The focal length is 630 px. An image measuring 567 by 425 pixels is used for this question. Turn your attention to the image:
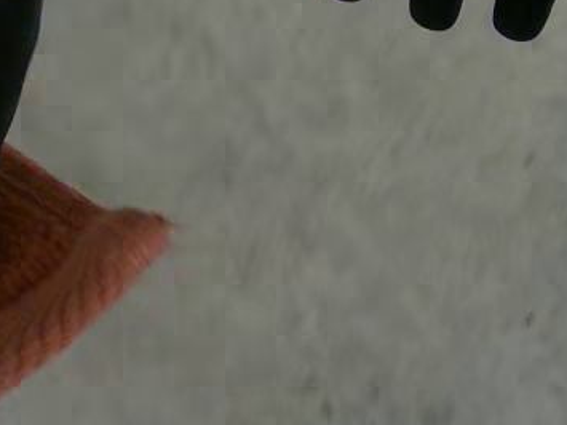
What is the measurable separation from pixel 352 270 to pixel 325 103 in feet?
0.436

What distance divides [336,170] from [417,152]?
0.223ft

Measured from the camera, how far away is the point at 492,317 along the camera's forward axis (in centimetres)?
49.7

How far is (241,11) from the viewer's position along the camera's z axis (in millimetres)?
499

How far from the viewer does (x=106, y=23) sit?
0.489 m

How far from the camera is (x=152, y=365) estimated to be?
470mm

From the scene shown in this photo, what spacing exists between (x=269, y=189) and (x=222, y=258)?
0.208 ft

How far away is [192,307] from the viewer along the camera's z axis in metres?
0.477

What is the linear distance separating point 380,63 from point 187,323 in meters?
0.254

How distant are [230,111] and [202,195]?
2.71 inches

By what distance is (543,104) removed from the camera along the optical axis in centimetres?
51.7

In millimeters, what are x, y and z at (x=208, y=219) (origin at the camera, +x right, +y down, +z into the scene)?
(-56, 6, 483)

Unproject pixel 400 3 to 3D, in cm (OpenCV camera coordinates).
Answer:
(9.4, -16.7, 51.2)

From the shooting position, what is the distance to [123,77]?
48.6 cm

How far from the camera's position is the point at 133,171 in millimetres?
481

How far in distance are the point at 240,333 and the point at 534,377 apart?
242 mm

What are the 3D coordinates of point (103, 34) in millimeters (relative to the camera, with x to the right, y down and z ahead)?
(-134, -133, 488)

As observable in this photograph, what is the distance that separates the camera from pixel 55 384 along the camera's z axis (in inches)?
18.20
